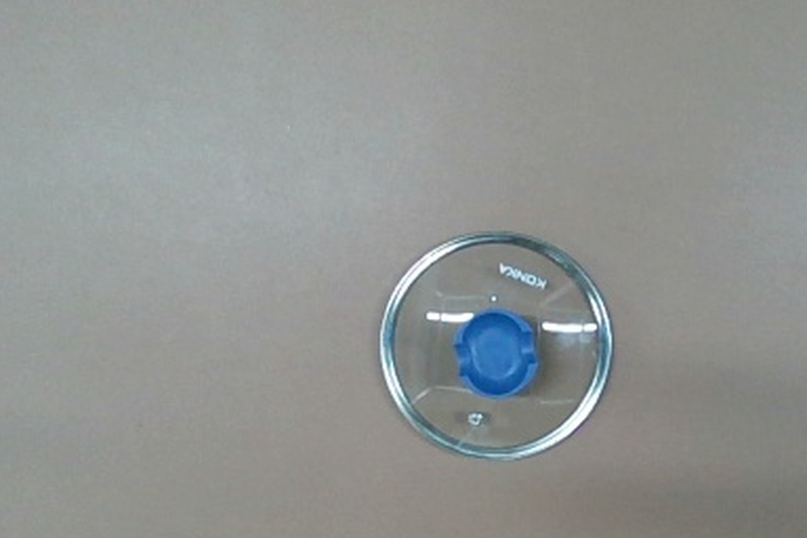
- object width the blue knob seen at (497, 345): 54 mm
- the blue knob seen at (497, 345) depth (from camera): 563 mm
